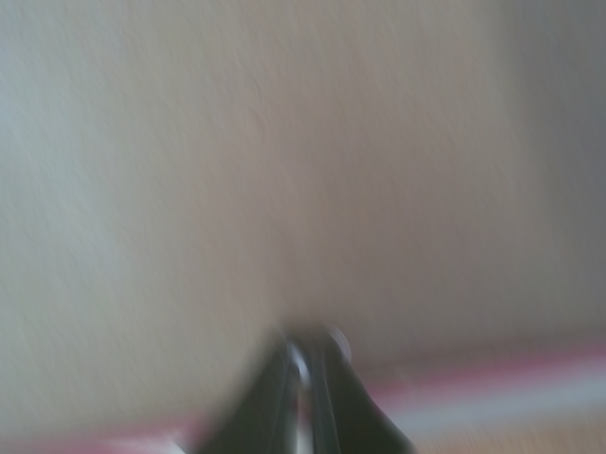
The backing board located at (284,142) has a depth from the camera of 0.084 meters.
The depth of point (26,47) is 0.079 meters.
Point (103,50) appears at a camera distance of 0.079 meters.
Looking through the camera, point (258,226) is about 0.089 meters away.
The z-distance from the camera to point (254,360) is 0.099 meters.
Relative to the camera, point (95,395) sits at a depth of 0.101 meters.
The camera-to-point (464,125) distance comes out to 0.082 meters.
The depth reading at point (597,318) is 0.099 meters.
